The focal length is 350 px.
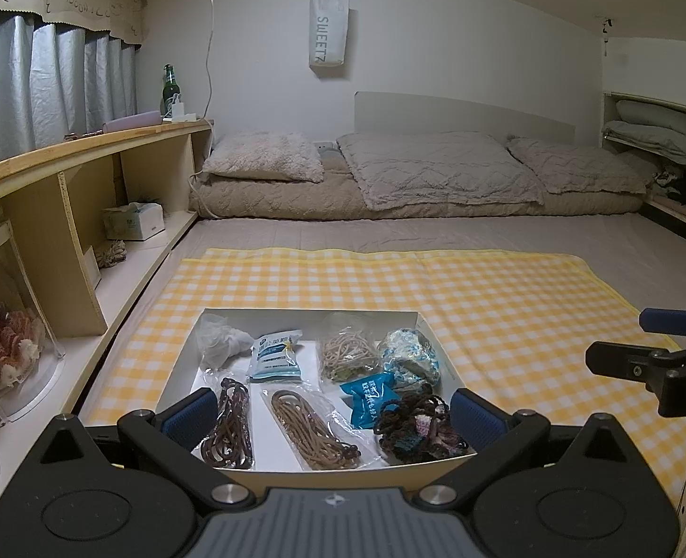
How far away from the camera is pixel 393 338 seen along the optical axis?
1.445 feet

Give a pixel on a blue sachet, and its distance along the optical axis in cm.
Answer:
(367, 397), 37.3 cm

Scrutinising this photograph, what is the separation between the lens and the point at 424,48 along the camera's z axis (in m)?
1.222

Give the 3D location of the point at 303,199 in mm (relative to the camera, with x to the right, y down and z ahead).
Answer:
(-117, -241, 1048)

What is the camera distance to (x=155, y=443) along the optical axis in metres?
0.071

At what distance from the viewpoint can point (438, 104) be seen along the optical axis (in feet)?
4.399

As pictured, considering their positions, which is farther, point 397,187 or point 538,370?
point 397,187

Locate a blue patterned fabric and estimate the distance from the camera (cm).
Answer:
[410,352], 41.4 cm

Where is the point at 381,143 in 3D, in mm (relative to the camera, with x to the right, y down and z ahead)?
(142, -496, 1221)

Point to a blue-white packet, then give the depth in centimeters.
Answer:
[275, 357], 43.4 centimeters

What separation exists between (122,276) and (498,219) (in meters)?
1.126

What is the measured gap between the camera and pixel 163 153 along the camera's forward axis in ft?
3.102

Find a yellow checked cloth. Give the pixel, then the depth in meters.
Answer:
[500, 304], 0.625 meters

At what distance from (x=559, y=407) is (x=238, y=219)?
0.960 m

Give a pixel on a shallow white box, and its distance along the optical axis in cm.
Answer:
(288, 316), 49.5 cm

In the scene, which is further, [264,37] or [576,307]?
[264,37]

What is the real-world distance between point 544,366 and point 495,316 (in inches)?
5.91

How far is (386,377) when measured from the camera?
1.293 feet

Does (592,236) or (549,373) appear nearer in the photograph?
(549,373)

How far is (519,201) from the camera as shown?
115.4 cm

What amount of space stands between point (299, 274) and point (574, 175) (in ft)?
4.088

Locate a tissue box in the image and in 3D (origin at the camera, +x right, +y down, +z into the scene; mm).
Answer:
[134, 222], at (-528, -155, 780)

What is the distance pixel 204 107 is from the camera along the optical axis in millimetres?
1215
